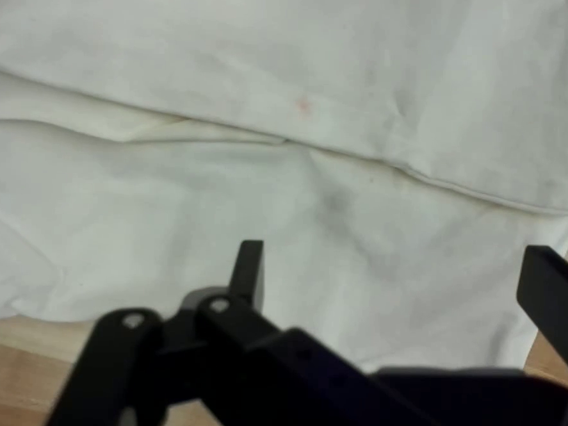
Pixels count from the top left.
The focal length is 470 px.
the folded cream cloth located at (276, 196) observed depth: 24.2 centimetres
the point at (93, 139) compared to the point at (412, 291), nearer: The point at (93, 139)
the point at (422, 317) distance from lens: 26.0 centimetres
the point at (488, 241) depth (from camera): 26.2 centimetres
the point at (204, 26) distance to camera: 21.8 centimetres
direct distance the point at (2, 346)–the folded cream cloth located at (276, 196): 14.7 centimetres
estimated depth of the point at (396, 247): 25.7 centimetres
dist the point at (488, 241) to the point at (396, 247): 5.4 centimetres
